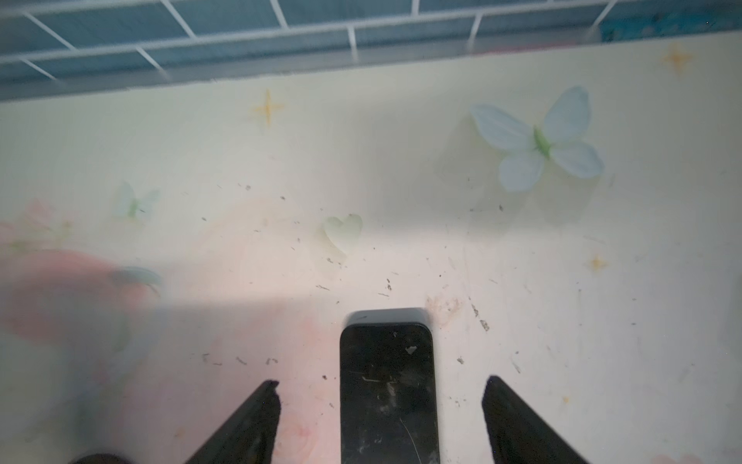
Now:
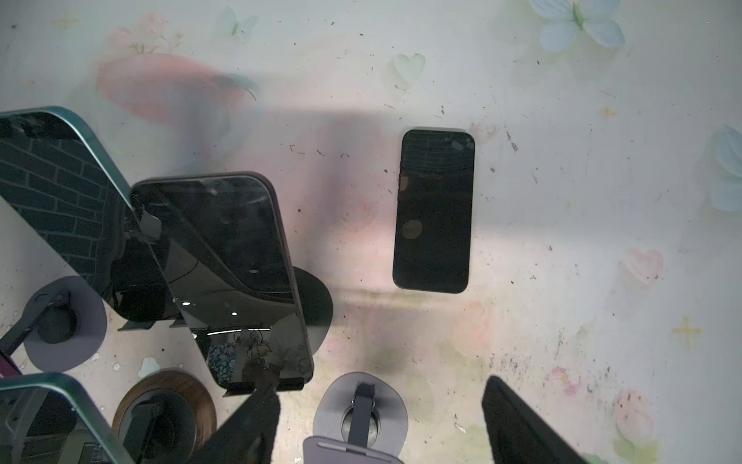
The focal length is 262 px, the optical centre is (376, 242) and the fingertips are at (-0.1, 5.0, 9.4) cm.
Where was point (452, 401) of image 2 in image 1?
out of view
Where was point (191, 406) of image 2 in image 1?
out of view
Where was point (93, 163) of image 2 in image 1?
out of view
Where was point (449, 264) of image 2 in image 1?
out of view
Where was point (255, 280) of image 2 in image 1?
out of view
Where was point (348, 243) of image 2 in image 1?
out of view
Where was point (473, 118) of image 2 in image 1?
[428, 291]
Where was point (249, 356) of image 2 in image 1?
out of view
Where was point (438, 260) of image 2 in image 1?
out of view
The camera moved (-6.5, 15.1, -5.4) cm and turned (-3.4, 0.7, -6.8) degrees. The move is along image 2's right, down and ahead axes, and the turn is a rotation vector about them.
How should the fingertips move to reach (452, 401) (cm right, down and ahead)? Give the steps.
Match in image 1: out of view, so can't triangulate
Estimated depth ≈ 24.0 cm
Right of the camera ≈ 6.9 cm
Down from the camera ≈ 13.7 cm
From the fingertips = (right, down, depth) - fingertips = (6.9, 13.7, 24.0) - (-0.1, 5.0, 9.4) = (7.0, 8.7, 14.6) cm
Is that point where the fingertips would close? no
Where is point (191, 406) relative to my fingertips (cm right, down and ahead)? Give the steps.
Match in image 1: out of view, so can't triangulate
Estimated depth ≈ 23.5 cm
Right of the camera ≈ -16.8 cm
Down from the camera ≈ 13.9 cm
From the fingertips = (right, down, depth) - fingertips = (-16.8, 13.9, 23.5) - (-0.1, 5.0, 9.4) = (-16.7, 8.9, 14.1) cm
Is that point where the fingertips would close? no
